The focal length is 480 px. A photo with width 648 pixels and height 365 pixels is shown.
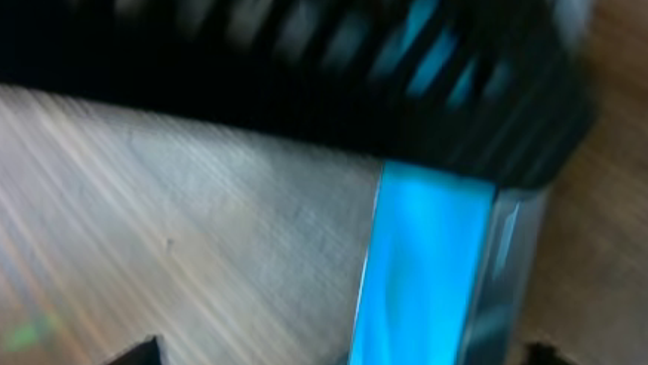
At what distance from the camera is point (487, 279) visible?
67mm

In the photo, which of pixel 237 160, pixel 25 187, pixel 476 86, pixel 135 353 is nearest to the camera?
pixel 476 86

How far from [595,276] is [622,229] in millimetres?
14

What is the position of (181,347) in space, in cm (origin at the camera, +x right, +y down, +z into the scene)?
(-6.1, 7.1, 20.7)

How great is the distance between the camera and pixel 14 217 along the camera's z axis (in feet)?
0.883

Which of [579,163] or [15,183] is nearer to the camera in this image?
[579,163]

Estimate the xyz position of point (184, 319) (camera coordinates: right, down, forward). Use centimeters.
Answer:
(-5.8, 5.8, 20.2)

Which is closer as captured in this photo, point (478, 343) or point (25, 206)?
point (478, 343)

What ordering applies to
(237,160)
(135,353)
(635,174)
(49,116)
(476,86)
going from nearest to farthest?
(476,86)
(135,353)
(635,174)
(237,160)
(49,116)

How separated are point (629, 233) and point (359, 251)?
0.074 meters

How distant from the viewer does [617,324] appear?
0.114 m

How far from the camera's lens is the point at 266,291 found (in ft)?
0.575

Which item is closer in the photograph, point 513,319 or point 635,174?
point 513,319

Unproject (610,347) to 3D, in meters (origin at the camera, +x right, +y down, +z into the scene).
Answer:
(0.071, 0.041, 0.116)

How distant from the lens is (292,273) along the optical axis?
0.167 meters

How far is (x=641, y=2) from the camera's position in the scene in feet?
0.336

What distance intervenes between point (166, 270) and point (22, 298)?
134mm

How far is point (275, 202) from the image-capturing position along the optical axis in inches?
6.56

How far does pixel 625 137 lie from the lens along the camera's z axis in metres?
0.108

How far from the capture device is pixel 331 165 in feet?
0.498

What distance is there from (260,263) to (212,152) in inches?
1.74

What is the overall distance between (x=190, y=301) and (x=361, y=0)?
0.176 m
